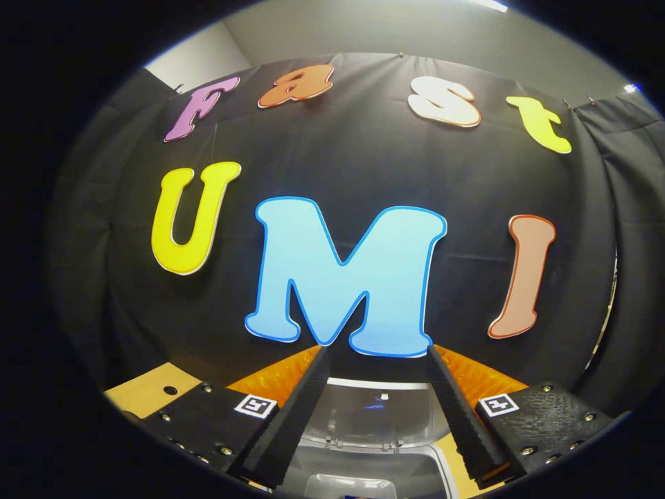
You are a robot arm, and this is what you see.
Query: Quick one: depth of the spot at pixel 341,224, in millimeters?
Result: 368 mm.
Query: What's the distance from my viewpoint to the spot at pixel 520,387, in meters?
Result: 0.055 m.
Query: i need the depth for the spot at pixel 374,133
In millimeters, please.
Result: 382 mm.
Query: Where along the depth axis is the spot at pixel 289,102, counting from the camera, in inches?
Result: 17.2 in.
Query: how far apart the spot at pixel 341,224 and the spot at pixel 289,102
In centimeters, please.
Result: 40.3 cm.
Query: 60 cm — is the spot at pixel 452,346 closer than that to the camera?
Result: Yes.
